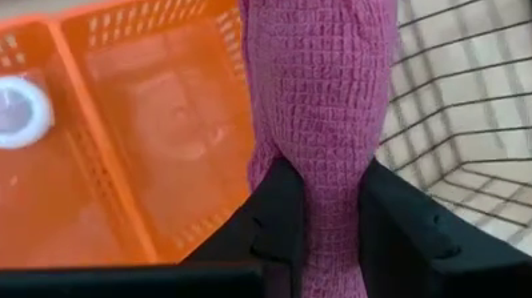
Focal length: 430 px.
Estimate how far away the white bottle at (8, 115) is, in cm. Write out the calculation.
Physical size ≈ 3.5 cm
Edge pixels: (8, 76), (8, 148)
Apparent size = 148 - 76 = 72 px
Distance from the camera = focal length × physical size / apparent size = 430 × 3.5 / 72 = 20.9 cm
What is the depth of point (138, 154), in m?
0.270
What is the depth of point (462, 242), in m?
0.062
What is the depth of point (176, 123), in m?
0.286
